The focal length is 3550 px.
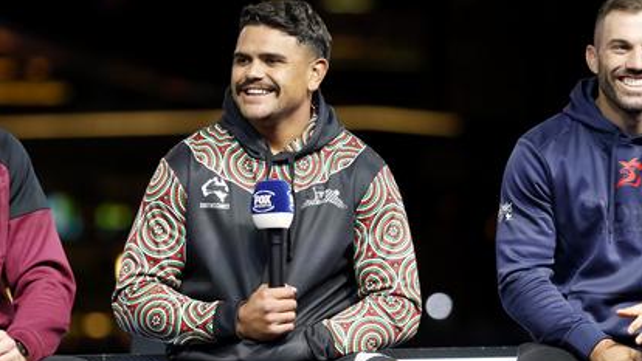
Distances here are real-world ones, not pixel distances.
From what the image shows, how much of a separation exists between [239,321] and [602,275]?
4.17ft

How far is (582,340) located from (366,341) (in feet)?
2.00

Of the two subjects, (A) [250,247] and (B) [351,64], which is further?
(B) [351,64]

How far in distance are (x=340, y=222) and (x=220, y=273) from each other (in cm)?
35

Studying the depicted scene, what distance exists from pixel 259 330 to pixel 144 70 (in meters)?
28.6

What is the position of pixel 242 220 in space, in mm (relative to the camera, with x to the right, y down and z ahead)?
(-208, 107, 9420)

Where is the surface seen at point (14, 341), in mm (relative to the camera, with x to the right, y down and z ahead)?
(-760, 400, 8795)

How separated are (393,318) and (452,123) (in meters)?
25.8

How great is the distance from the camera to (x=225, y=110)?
980 cm

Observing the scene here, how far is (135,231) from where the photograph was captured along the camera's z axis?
9.51 meters

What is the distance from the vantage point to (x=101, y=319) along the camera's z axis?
2888cm

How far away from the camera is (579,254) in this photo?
9.91m

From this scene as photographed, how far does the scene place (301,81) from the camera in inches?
382

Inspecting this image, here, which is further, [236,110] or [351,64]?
[351,64]

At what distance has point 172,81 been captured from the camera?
122 feet

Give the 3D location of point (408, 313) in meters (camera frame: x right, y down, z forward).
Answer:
(0.23, 0.35, 9.33)

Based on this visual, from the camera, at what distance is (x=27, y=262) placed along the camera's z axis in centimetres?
932

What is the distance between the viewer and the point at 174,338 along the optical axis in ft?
30.3

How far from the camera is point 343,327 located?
9.18 metres

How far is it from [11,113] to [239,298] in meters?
23.9
